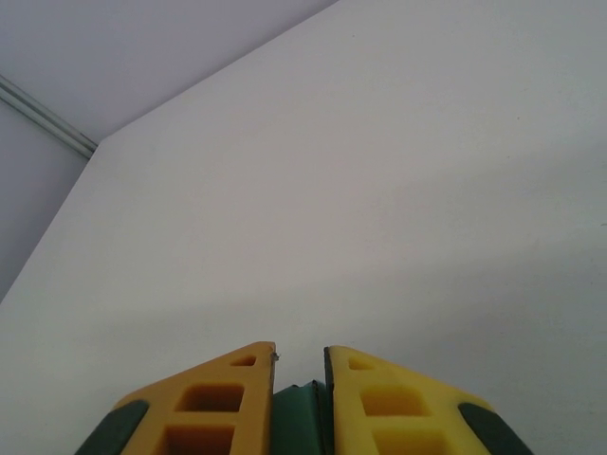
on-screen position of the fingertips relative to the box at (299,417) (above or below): above
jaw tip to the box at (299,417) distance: 2.0 centimeters
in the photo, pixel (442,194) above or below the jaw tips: above
